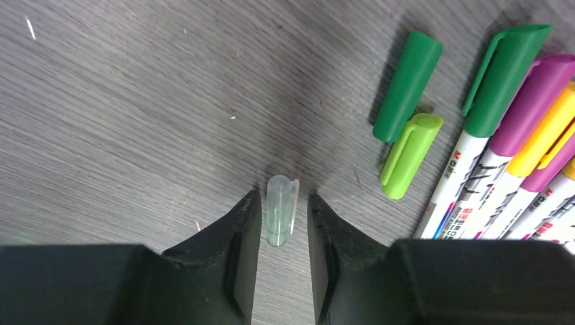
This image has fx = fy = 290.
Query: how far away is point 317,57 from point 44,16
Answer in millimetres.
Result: Just about 95mm.
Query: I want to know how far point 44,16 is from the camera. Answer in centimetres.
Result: About 9.9cm.
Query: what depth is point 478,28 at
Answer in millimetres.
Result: Looks like 102mm.
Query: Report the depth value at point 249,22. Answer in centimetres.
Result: Somewhere near 10.1cm.
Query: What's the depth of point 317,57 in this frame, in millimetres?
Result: It's about 108mm away.
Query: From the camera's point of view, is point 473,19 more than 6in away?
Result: No
